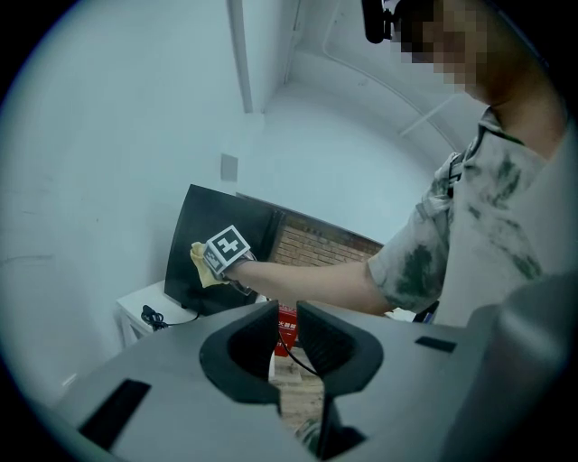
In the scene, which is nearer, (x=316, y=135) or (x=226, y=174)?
(x=226, y=174)

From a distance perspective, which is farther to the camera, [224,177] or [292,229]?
[292,229]

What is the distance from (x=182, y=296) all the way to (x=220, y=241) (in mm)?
397

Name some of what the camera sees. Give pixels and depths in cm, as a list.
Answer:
- cloth (200, 264): 38.5 cm
- fridge (200, 215): 43.5 cm

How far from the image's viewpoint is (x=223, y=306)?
1.388 feet

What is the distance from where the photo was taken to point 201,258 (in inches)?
14.85

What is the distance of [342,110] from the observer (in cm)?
127.8

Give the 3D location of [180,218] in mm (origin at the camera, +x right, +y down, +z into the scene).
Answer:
(-412, -51, 434)

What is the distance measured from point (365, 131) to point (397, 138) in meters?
0.595

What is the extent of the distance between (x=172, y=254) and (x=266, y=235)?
383 mm

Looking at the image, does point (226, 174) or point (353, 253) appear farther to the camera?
point (353, 253)

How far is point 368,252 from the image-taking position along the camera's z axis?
1439mm

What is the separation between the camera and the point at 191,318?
1.299 ft

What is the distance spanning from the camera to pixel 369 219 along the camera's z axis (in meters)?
1.306

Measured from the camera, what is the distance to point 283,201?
1.195 metres

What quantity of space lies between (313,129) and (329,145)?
0.247m

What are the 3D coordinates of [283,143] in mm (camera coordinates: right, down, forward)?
(-58, -873, 1201)

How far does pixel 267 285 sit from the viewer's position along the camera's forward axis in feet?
0.826
